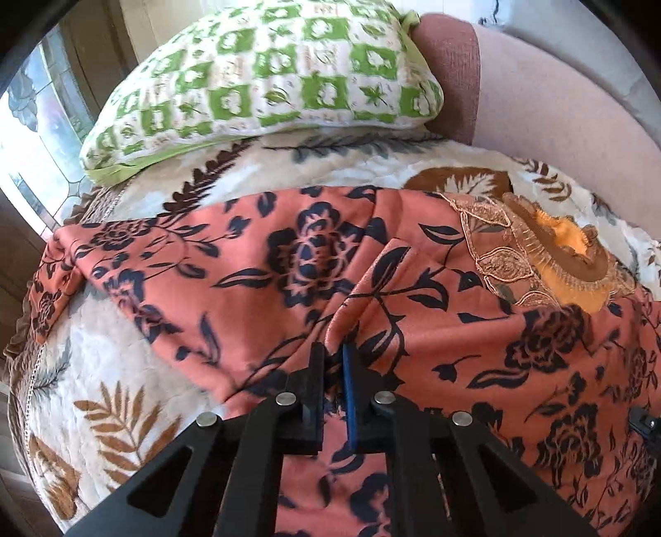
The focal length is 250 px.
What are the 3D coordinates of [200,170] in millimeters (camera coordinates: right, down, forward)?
(-156, -137, 256)

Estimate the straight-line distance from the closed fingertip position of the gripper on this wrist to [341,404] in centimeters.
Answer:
3.0

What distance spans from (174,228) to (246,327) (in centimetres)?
12.6

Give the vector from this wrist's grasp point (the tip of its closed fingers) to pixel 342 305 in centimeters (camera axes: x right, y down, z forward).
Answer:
(0.7, -2.3, 0.4)

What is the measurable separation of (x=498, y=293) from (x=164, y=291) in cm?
22.2

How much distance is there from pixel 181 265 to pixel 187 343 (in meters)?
0.053

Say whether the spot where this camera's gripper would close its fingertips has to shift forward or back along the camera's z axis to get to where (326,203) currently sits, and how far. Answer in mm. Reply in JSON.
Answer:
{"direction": "forward", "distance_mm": 47}

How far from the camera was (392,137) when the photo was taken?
9.87 inches

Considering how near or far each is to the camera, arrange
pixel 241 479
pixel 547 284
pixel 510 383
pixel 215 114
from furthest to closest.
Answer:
pixel 215 114 → pixel 547 284 → pixel 510 383 → pixel 241 479

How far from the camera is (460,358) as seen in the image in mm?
125

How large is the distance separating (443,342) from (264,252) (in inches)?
4.70

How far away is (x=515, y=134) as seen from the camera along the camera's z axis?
0.817ft

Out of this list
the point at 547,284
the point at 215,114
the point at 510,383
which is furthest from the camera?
the point at 215,114

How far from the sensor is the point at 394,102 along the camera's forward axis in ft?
0.646

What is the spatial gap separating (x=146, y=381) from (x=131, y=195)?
0.268 metres

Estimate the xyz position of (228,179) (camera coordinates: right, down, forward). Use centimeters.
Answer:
(-10.6, -11.1, 23.6)

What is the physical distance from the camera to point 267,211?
0.179 meters

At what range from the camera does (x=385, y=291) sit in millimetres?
139

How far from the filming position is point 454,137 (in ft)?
0.975

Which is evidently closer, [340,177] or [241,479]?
[241,479]

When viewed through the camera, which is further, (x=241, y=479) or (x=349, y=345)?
(x=349, y=345)

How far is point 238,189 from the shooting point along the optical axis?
0.224 meters

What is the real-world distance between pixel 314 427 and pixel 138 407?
0.490 ft

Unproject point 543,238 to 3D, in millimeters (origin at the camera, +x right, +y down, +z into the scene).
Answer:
(189, -41, 162)

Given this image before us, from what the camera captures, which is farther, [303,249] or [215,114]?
[215,114]

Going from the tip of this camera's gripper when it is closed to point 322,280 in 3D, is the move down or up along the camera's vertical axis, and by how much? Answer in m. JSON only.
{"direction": "up", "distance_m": 0.037}

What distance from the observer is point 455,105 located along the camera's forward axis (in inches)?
10.40
